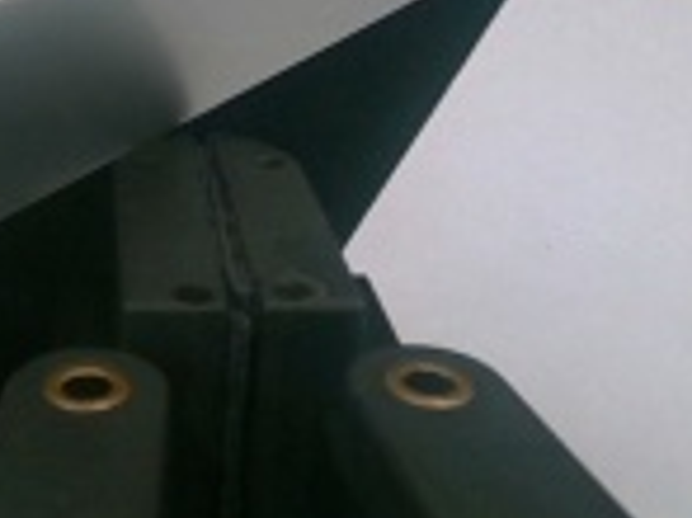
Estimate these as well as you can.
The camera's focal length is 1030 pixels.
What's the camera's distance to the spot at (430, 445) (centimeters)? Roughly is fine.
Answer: ~7 cm
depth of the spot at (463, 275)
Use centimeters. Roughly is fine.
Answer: ~27 cm
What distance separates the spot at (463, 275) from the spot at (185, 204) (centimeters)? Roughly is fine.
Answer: ~18 cm
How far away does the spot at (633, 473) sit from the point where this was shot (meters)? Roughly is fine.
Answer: ~0.24 m
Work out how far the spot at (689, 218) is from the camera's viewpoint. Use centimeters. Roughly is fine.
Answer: ~30 cm
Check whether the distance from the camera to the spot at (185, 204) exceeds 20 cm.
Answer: no
